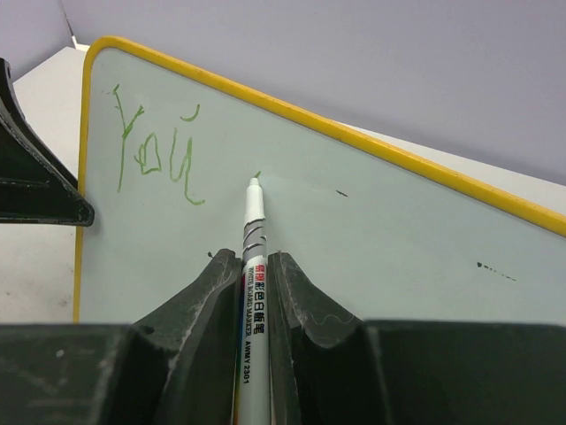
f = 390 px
For my depth test, please say which of the spot at (449, 239) and the spot at (103, 120) is the farther object. -> the spot at (103, 120)
Checking: how far is the spot at (544, 117) from my camera right now? Round it. Don't use digits. -> nineteen inches
In this photo, does the spot at (263, 162) lie less than 10 inches from the point the shot was taken from? -> yes
From the camera, how far is the spot at (156, 170)? Round it. Don't use digits. -> nine inches
Give me the range from the camera to the spot at (384, 297). Round it. Don't use digits. -> seven inches
Distance from the spot at (449, 239) to the spot at (11, 312)? Round it. Don't use digits. -> sixteen inches
Could you estimate how far the spot at (11, 312) is from the camera? Round it. Don't use digits. -> fifteen inches
